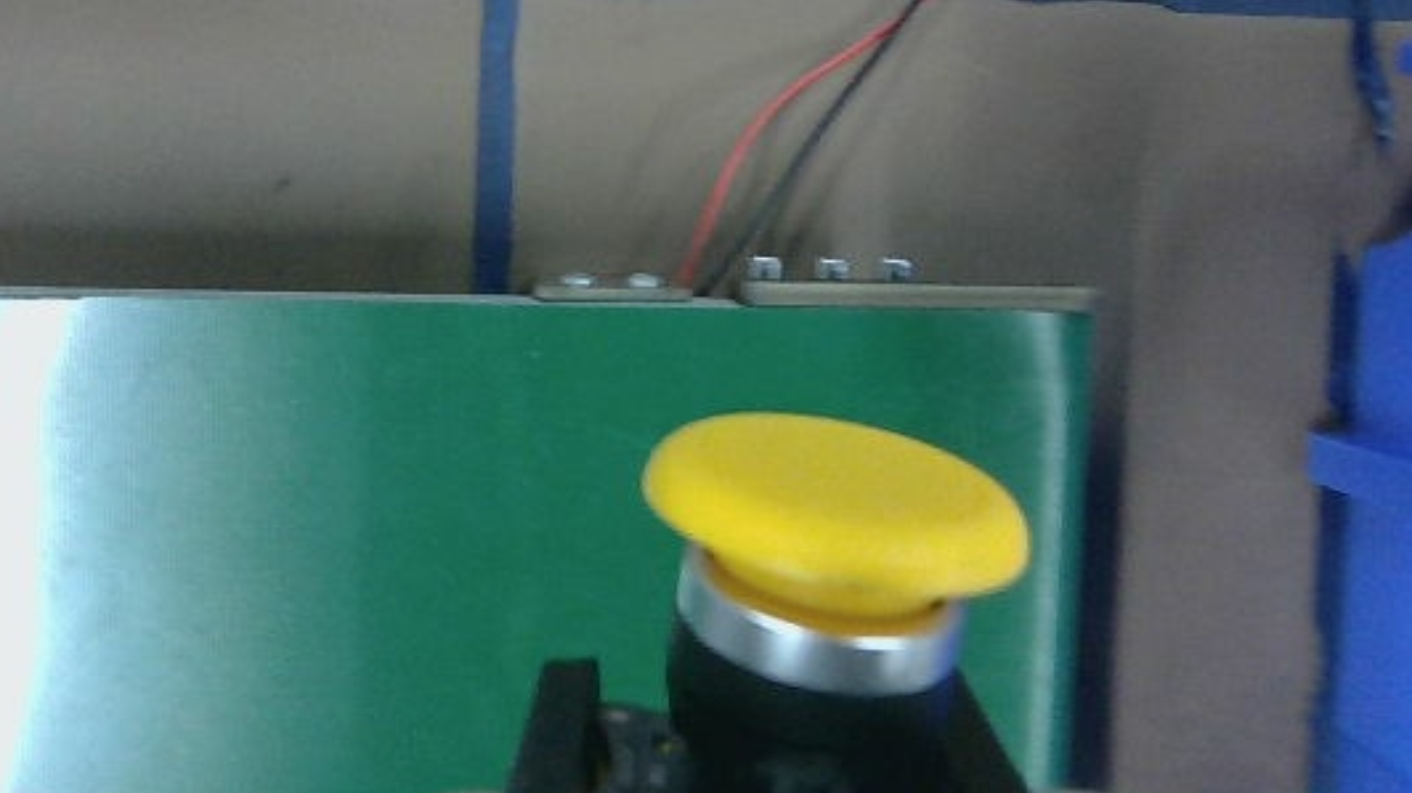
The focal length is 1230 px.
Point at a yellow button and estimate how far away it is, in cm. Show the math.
Position in the image: (847, 521)
Endpoints: (646, 477), (1024, 561)
Size in pixels = √((1024 − 646)² + (561 − 477)²) = 387 px
True size ≈ 4.4 cm
Distance = focal length × true size ÷ size in pixels = 1230 × 4.4 ÷ 387 = 14.0 cm
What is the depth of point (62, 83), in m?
0.320
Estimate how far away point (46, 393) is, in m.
0.257
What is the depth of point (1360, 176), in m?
0.342
